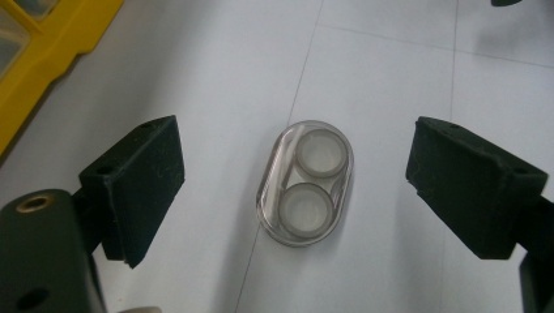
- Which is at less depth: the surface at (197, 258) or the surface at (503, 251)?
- the surface at (503, 251)
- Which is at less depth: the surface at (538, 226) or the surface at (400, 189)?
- the surface at (538, 226)
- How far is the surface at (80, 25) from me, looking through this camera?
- 17.8cm
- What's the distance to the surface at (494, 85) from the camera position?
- 17.4cm
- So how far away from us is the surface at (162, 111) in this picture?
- 17.3cm
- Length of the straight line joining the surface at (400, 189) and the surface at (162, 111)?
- 14.5cm
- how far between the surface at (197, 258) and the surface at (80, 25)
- 16.3cm
